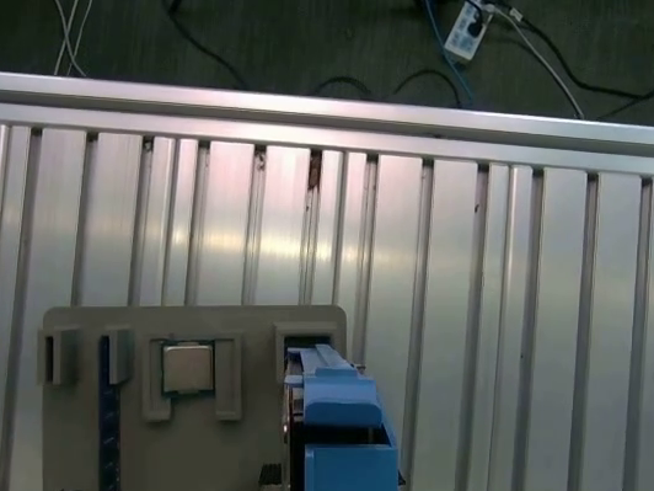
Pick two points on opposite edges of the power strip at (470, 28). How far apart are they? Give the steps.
Real size ≈ 7.9 cm
Edges: (455, 22), (484, 35)
Size in pixels = √((484 - 455)² + (35 - 22)²) = 32 px
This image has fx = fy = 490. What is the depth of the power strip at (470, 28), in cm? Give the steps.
Depth = focal length · real size / size in pixels = 490 · 7.9 / 32 = 121.0 cm
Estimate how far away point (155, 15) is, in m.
1.20
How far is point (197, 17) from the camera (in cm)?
120.0
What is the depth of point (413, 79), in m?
1.20
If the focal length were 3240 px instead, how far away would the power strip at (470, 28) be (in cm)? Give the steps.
Depth = focal length · real size / size in pixels = 3240 · 7.9 / 32 = 799.9 cm
